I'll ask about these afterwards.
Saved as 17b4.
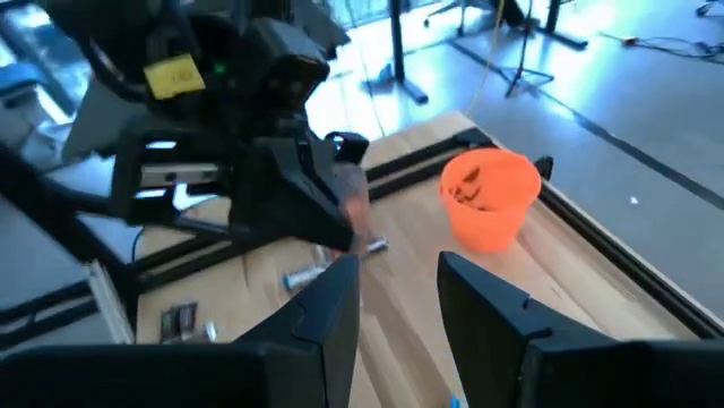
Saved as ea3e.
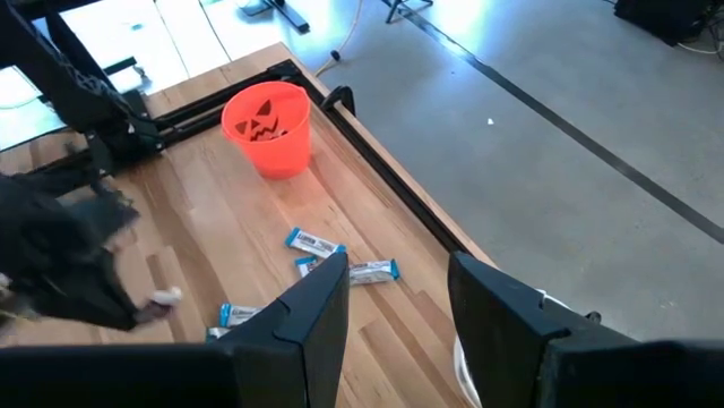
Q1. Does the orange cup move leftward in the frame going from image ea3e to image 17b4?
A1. no

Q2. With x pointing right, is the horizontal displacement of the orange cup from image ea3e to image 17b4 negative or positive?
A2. positive

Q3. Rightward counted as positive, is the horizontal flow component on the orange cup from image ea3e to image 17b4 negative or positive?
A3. positive

